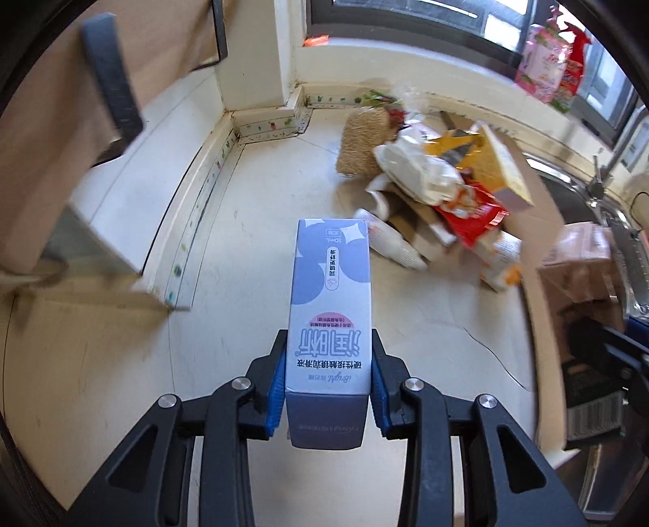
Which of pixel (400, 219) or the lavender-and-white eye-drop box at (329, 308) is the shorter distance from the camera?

The lavender-and-white eye-drop box at (329, 308).

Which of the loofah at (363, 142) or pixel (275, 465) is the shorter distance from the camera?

Pixel (275, 465).

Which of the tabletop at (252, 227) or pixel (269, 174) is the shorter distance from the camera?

The tabletop at (252, 227).

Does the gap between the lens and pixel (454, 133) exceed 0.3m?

No.

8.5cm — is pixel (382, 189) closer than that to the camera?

No.

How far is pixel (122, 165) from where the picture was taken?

About 5.0in.

